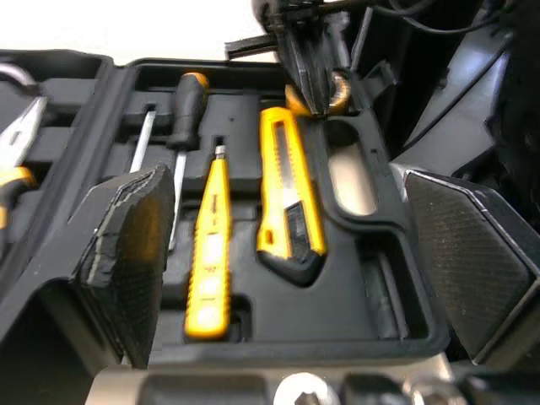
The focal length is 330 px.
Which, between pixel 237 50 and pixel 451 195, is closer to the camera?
pixel 451 195

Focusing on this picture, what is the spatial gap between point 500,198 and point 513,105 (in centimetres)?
22.2

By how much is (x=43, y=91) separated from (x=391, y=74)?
24.7 centimetres

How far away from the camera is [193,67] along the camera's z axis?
10.34 inches

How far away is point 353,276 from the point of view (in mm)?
171

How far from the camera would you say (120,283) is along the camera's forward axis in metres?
0.060

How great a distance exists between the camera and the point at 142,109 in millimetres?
231

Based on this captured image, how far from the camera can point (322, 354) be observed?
14.1 cm

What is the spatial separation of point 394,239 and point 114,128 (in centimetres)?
18.7

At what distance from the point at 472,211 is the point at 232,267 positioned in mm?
123

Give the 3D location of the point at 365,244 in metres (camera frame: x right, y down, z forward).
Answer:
(0.054, 0.024, 0.188)

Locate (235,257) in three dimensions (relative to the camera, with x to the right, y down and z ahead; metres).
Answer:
(-0.018, 0.030, 0.175)

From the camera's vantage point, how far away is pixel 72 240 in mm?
59

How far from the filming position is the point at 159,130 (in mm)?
231

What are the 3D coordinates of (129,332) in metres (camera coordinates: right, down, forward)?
(-0.028, 0.026, 0.064)

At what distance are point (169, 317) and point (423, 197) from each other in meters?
0.126

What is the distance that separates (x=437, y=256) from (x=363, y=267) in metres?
0.103

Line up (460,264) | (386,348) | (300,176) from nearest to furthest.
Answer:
(460,264) → (386,348) → (300,176)

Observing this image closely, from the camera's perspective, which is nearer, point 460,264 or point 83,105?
point 460,264

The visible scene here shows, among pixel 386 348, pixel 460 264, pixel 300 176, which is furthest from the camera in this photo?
pixel 300 176

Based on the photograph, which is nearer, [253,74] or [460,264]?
[460,264]

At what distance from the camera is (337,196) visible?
198mm

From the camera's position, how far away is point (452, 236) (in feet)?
0.254
